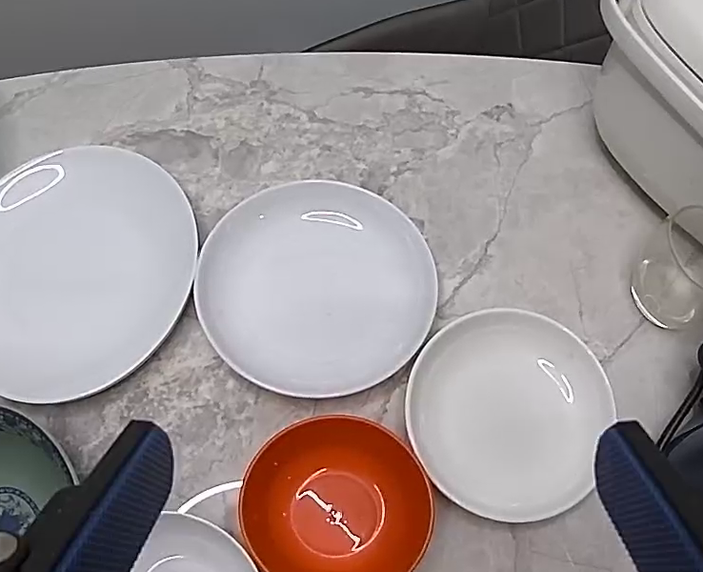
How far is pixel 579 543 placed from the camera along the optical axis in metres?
0.336

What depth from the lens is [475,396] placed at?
386mm

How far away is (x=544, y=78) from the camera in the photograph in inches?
21.60

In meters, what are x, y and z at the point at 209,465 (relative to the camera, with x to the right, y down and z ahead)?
(-0.091, 0.114, 0.354)

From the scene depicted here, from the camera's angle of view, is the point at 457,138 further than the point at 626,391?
Yes

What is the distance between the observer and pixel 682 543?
7.0 cm

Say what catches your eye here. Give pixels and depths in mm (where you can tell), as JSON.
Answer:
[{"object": "medium white plate", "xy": [316, 290], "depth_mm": 416}, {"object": "orange bowl", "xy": [338, 509], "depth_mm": 338}, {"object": "small deep white plate", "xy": [512, 416], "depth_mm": 379}, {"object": "large white plate", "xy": [69, 275], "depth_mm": 413}, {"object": "glass", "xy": [686, 266]}]

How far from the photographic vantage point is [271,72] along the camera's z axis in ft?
1.736

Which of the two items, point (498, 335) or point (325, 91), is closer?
point (498, 335)

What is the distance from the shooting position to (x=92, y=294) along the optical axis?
16.03 inches

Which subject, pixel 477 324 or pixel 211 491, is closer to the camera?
pixel 211 491

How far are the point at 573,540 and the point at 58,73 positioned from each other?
2.029 feet

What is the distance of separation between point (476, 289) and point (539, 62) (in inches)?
11.57

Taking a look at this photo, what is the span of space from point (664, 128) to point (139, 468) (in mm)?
444

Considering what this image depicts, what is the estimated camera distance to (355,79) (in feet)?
1.737

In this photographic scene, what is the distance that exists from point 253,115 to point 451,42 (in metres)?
0.566

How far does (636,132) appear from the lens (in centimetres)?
43.6

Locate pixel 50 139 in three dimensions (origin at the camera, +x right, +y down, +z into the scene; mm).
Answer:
(-281, -133, 479)
